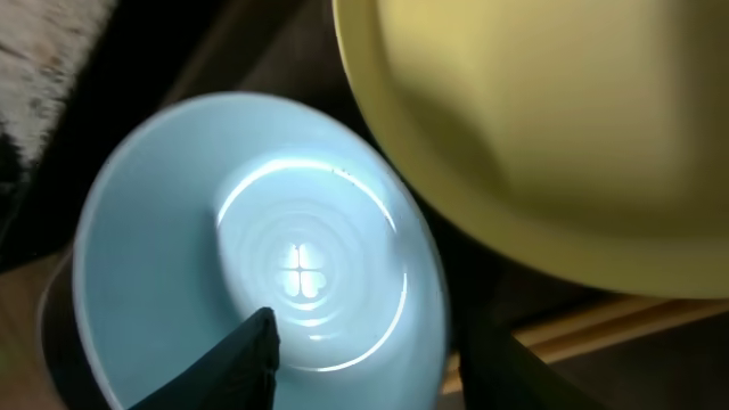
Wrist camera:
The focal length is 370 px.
Prompt: If you counted objects on each side of the photo's vertical midline, which side's count, right or left, would include the plate located at (547, 125)?
Options: right | left
Response: right

Prompt: Which half of the picture (left or right) would you mask so that the part of the plate located at (547, 125) stays visible?
Options: left | right
Response: left

